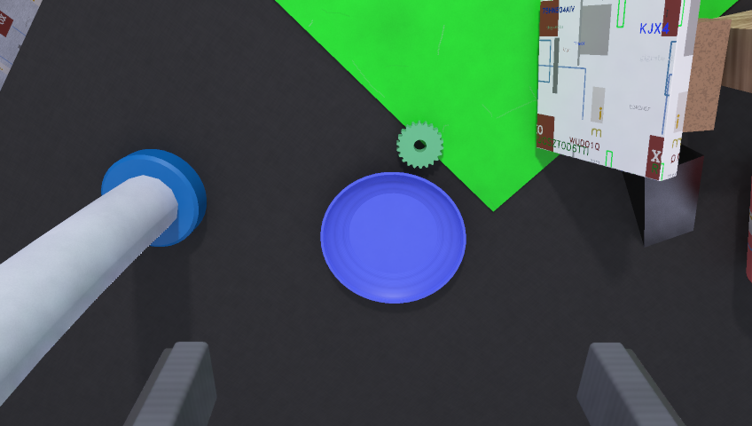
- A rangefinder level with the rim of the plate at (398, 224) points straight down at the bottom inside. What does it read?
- 1.5 cm
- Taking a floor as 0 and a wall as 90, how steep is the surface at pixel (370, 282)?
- 29 degrees
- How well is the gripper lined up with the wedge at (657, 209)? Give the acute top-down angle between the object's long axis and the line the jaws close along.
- 64 degrees
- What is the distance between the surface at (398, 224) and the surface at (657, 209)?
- 22.1 cm
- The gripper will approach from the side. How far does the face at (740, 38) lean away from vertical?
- 0 degrees
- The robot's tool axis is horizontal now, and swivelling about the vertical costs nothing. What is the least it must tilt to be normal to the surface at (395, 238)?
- 90 degrees
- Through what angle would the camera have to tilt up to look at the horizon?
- 67 degrees
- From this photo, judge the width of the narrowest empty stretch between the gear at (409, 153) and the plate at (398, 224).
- 0.6 cm
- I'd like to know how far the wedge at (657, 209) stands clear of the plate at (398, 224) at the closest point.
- 14.2 cm
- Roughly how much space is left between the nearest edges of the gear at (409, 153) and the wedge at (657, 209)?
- 15.2 cm
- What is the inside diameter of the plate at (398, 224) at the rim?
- 12.9 cm
